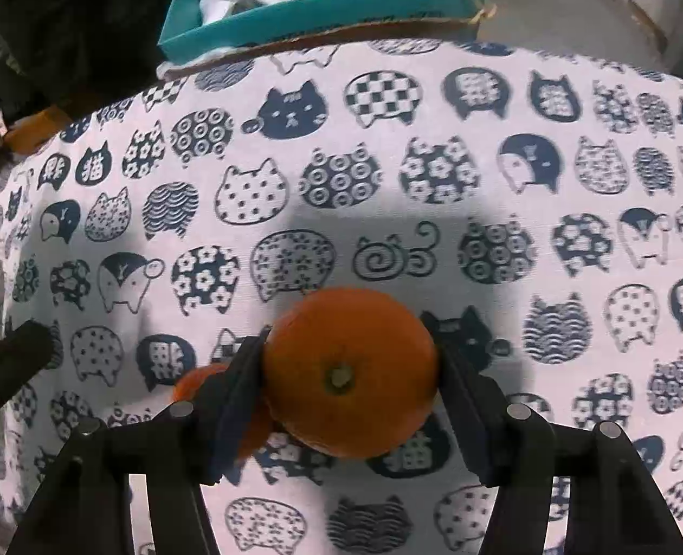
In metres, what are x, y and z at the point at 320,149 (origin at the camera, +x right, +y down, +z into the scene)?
(-0.011, -0.067, 0.166)

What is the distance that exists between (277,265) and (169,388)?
0.088 metres

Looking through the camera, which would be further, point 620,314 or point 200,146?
point 200,146

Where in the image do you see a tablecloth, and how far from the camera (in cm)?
(418, 181), 15.7 cm

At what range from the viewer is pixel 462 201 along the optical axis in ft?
0.506

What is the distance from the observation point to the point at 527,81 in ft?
0.474

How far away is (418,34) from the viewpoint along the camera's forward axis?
0.276 metres

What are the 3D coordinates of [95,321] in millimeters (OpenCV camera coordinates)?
(-148, 28, 161)

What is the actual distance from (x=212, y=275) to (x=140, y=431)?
0.104 m

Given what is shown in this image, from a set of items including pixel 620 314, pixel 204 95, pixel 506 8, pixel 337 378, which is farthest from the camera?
pixel 506 8

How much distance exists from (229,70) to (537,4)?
1.124 meters

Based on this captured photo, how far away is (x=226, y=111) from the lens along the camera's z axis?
0.168 meters

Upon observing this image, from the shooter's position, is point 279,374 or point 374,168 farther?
point 374,168

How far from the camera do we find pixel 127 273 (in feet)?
0.541

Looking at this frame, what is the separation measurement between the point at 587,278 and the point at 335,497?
0.538 ft

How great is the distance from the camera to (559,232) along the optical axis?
0.145 meters

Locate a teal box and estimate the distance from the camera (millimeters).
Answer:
[309, 13], 241 millimeters

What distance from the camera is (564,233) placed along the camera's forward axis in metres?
0.144

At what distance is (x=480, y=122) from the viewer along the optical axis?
5.98 inches
